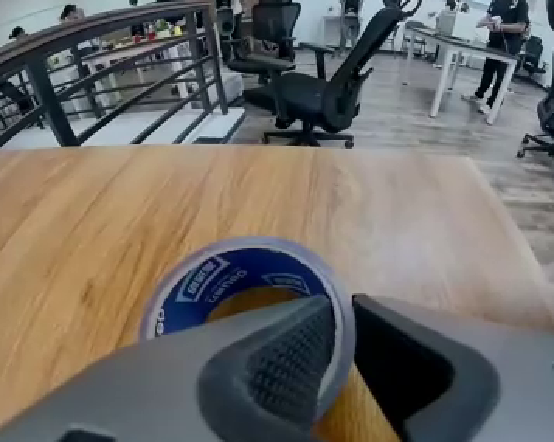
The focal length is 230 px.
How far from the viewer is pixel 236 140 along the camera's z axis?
69.34 inches

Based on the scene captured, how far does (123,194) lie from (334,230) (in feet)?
0.707

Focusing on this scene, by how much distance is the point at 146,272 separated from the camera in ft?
0.568

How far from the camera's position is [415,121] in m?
1.732

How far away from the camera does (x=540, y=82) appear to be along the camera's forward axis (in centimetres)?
219.6

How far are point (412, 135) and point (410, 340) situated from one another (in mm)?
1990

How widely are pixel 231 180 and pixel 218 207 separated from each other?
0.035m

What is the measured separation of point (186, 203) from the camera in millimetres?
216

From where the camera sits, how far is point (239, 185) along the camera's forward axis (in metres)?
0.225

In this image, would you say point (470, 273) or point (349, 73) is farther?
point (349, 73)

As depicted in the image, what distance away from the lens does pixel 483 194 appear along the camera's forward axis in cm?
17.5

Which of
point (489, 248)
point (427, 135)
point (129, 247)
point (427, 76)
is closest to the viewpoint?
point (489, 248)

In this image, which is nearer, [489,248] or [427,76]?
[489,248]

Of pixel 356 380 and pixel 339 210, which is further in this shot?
pixel 339 210

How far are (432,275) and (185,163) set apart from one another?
262 millimetres

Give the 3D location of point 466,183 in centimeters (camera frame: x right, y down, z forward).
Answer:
(19.2, -3.3, 18.8)

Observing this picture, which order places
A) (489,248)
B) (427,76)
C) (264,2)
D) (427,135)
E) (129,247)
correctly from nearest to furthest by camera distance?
1. (489,248)
2. (129,247)
3. (427,135)
4. (264,2)
5. (427,76)

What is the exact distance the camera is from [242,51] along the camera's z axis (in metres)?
1.800

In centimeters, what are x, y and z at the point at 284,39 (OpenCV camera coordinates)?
(-0.9, -153.7, 166.3)

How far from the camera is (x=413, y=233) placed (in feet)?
0.535

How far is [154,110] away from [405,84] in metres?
2.898

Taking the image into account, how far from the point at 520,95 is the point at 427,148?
2.937 metres

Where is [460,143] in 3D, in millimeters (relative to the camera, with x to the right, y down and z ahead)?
(1470, -606, 1449)
